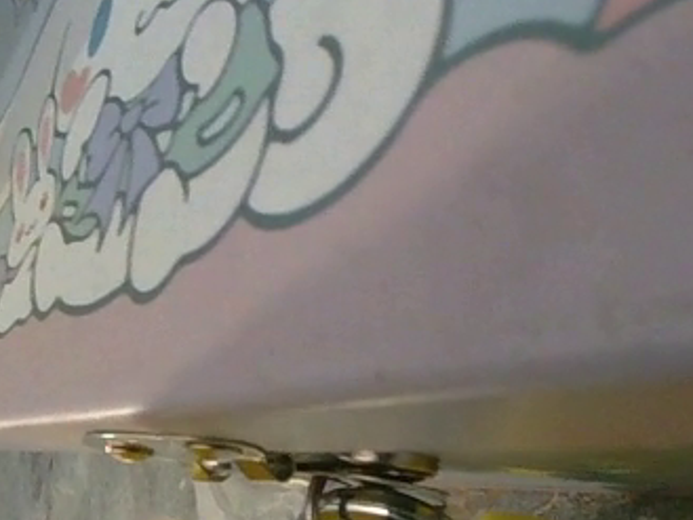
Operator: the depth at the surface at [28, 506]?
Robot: 10.5 inches
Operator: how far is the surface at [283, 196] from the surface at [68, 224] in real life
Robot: 1.5 inches
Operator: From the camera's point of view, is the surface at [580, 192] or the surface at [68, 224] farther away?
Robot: The surface at [68, 224]
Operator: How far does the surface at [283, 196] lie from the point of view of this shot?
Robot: 1.9 inches
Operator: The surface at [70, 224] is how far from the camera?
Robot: 3.1 inches
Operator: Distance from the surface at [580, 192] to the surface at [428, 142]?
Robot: 0.4 inches
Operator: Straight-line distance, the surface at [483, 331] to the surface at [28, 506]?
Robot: 10.6 inches
